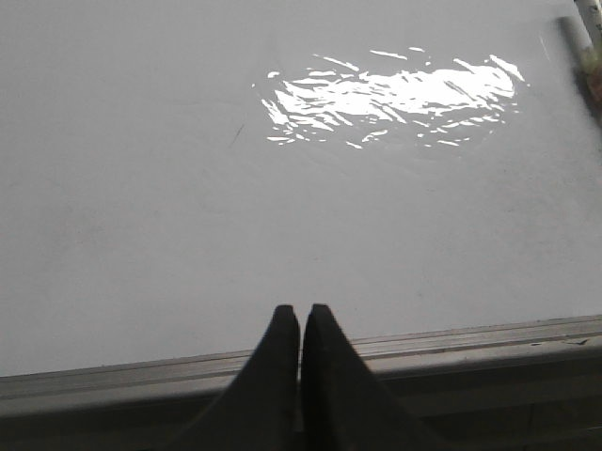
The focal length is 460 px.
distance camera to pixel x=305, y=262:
25.5 centimetres.
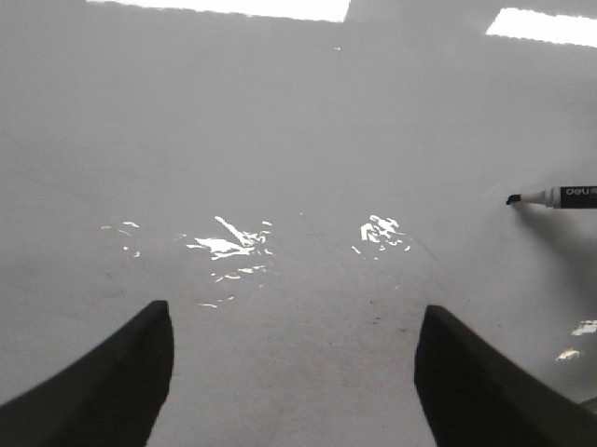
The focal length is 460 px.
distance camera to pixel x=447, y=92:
28.4 centimetres.
